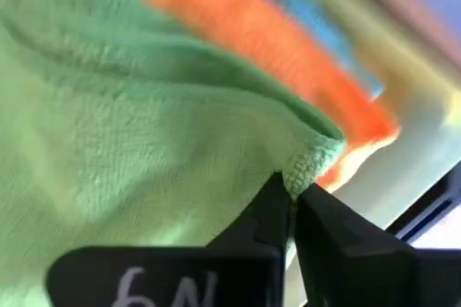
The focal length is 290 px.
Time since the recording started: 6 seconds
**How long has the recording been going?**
The recording has been going for 6 seconds.

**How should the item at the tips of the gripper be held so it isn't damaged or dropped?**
Pinch it firmly by the edge or corner and lift slowly so the soft fabric doesn't slip or snag.

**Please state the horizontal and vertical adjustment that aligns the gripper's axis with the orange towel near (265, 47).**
Left 0.006 m; up 0.051 m

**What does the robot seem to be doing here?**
Picking up or folding a cloth

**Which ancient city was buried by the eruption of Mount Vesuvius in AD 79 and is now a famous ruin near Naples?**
Pompeii was buried by the eruption of Mount Vesuvius in AD 79.

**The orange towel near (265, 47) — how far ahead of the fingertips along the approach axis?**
Roughly 0.036 m

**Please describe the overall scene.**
A black gripper is at the edge of a soft green cloth that fills much of the view. Behind it are other colourful items, including something bright orange and a bit of blue, next to a pale surface. The picture is rather blurry, especially toward the background.

